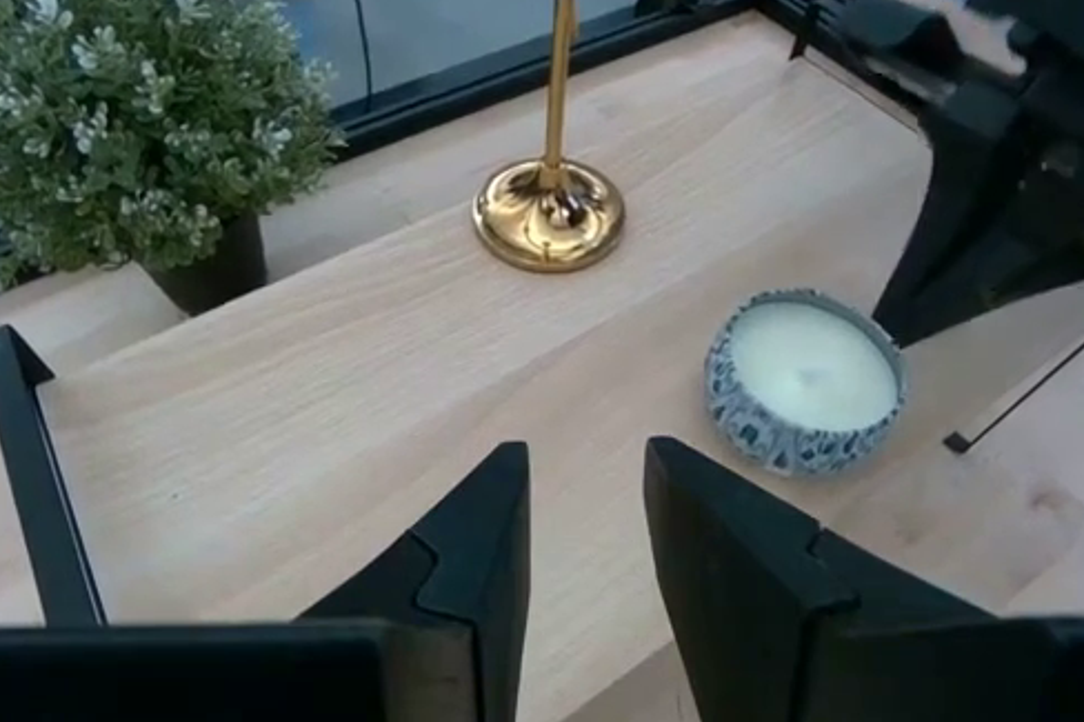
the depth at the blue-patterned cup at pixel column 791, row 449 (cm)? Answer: 22.1 cm
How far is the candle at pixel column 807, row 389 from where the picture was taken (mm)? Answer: 230 mm
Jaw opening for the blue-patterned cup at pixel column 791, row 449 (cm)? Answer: 5.8 cm
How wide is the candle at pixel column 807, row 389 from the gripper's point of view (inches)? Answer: 2.3 in
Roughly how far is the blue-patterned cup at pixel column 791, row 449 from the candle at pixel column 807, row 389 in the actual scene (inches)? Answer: 0.9 in
